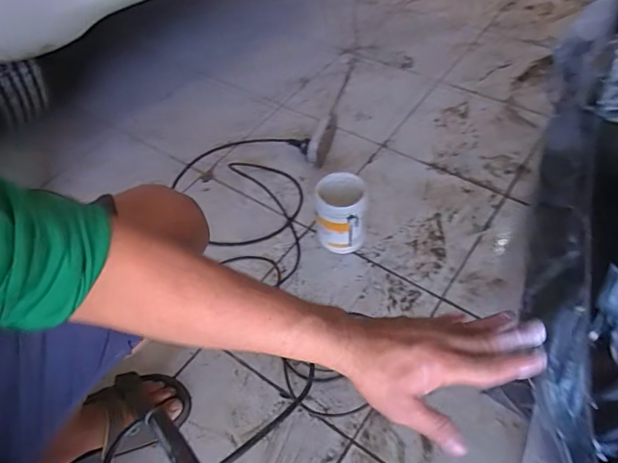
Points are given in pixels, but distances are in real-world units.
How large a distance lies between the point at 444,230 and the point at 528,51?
689 mm

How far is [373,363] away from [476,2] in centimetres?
140.9

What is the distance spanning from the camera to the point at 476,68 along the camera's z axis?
1.28 metres

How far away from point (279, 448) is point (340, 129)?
0.73m

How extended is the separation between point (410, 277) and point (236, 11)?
1.06 metres

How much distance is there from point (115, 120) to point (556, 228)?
1065mm

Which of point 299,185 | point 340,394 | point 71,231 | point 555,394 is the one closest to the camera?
point 71,231

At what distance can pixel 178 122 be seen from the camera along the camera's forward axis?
125.0 centimetres

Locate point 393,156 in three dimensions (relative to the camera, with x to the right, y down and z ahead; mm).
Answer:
(192, -173, 1098)

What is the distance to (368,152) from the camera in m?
1.11

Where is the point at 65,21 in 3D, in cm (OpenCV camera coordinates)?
(-46.1, -39.8, 90.8)

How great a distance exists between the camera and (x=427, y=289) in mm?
886

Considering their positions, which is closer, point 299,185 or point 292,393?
point 292,393

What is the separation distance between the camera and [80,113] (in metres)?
1.19

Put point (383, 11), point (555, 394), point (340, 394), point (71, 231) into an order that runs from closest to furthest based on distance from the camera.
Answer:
point (71, 231)
point (555, 394)
point (340, 394)
point (383, 11)

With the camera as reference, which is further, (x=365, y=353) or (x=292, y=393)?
(x=292, y=393)

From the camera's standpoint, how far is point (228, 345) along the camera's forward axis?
40.9cm

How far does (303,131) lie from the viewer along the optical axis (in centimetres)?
116.5

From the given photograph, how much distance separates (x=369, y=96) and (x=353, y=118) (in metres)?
0.09

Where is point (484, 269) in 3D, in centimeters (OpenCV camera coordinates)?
(32.4, 7.0, 88.9)

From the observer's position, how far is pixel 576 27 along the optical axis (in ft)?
2.21

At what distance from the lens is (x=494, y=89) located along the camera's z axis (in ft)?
4.03
